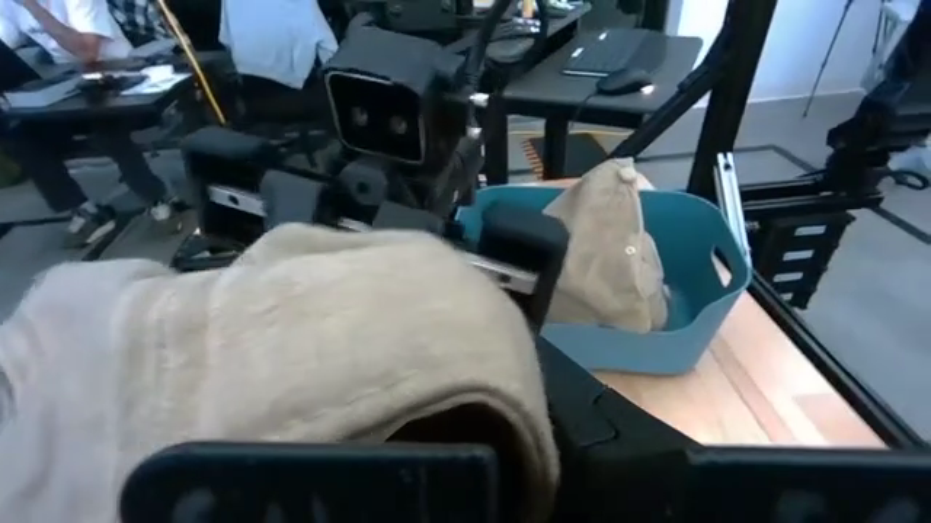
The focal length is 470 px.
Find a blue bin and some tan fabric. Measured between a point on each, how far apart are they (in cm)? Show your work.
Blue bin: pixel (687, 225), depth ≈ 51.3 cm
Tan fabric: pixel (608, 288), depth ≈ 41.0 cm
Difference across the image ≈ 13.3 cm
Depth difference = 51.3 - 41.0 = 10.3 cm
Distance = sqrt(difference across the image^2 + depth difference^2) = sqrt(13.3^2 + 10.3^2) = 16.8 cm
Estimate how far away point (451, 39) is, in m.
0.26
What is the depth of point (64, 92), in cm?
162.8
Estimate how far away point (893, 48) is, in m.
0.60
